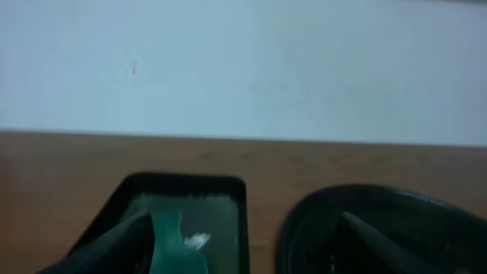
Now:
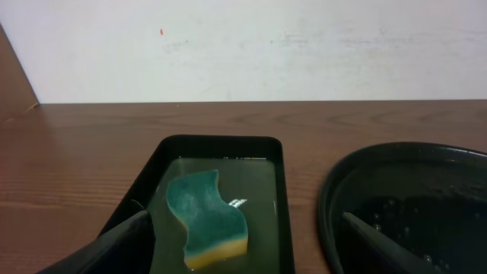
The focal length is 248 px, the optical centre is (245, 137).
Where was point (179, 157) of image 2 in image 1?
[142, 194]
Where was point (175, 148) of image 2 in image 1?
[138, 184]
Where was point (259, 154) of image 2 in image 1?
[224, 191]
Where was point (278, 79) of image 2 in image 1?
[245, 118]
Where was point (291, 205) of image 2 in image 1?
[251, 247]
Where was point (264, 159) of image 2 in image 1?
[228, 195]
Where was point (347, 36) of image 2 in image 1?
[308, 84]
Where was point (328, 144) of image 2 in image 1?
[289, 183]
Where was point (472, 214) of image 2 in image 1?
[413, 253]
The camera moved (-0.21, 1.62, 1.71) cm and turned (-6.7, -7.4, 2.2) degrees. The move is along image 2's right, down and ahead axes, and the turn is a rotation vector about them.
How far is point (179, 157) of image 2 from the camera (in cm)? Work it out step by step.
In image 1: (142, 194)
Lens distortion: small
Corrected for the turn = (142, 194) rotated by (6.7, 7.4, -2.2) degrees = (181, 165)
Shift in y = 165 - 157 = 8 px, too small to triangulate
Depth ≈ 40.7 cm
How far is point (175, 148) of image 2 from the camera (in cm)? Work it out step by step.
In image 1: (138, 184)
Lens distortion: small
Corrected for the turn = (138, 184) rotated by (6.7, 7.4, -2.2) degrees = (177, 156)
Shift in y = 156 - 148 = 8 px, too small to triangulate
Depth ≈ 40.0 cm
